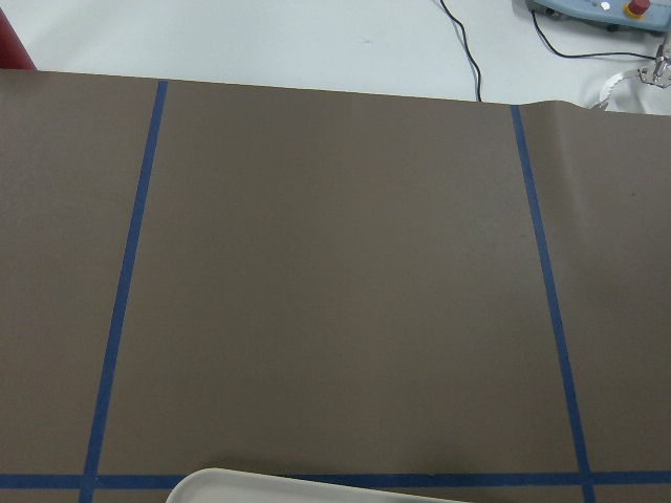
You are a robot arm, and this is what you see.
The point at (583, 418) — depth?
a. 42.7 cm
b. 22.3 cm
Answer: a
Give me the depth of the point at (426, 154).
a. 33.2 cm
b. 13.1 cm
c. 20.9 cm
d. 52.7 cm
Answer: d
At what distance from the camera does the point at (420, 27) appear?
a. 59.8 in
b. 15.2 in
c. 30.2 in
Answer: c
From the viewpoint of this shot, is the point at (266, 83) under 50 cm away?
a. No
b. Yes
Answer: a
